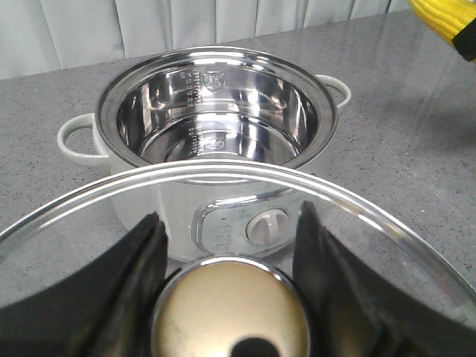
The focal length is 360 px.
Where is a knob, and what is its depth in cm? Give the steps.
Location: (266, 228)
Edge pixels: (247, 238), (288, 218)
Size in pixels = √((288 - 247)² + (238 - 218)²) = 46 px
Physical size ≈ 3.9 cm
Depth = focal length · physical size / size in pixels = 360 · 3.9 / 46 = 30.5 cm
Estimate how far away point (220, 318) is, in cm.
9.0
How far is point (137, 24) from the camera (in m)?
0.672
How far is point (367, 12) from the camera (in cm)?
90.8
